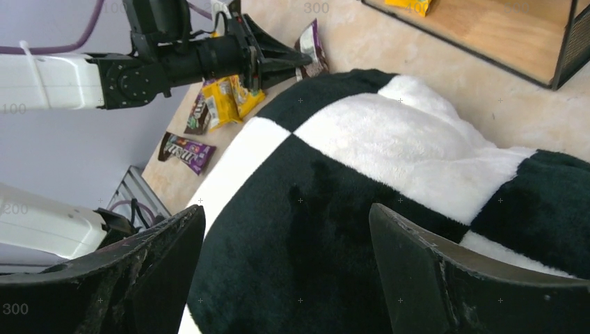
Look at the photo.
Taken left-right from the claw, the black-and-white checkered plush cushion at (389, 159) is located 2.6 inches to the right.
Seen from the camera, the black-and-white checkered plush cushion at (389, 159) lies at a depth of 7.8 inches.
